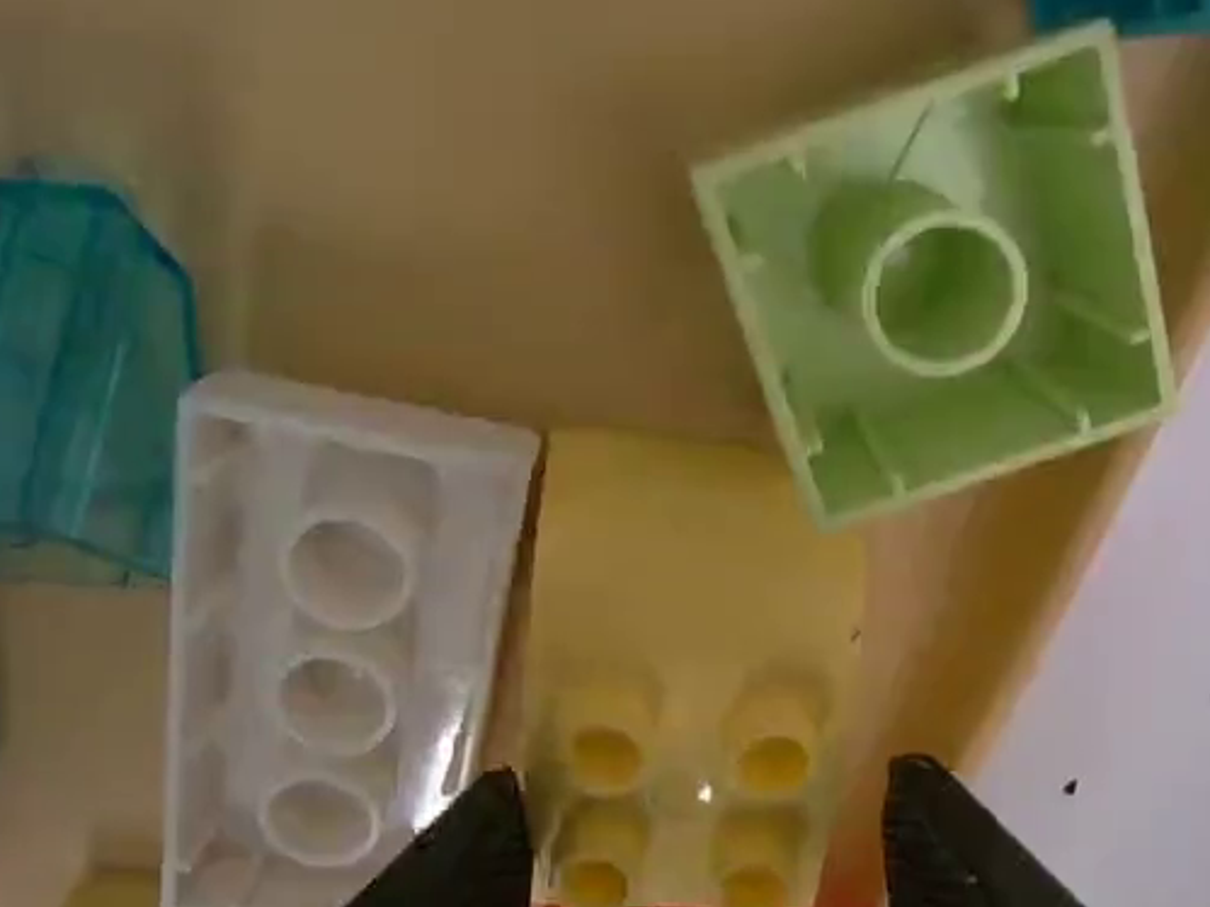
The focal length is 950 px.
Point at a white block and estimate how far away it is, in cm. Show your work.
Location: (335, 655)
Opposite edges: (170, 636), (488, 700)
Apparent span = sqrt((488 - 170)^2 + (700 - 636)^2) = 324 px
True span: about 3.3 cm
Depth = focal length * true span / apparent span = 950 * 3.3 / 324 = 9.7 cm
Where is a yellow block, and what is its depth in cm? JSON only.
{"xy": [687, 537], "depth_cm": 8.5}
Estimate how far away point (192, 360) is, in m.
0.095
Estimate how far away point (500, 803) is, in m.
0.083
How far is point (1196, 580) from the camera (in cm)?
11.4
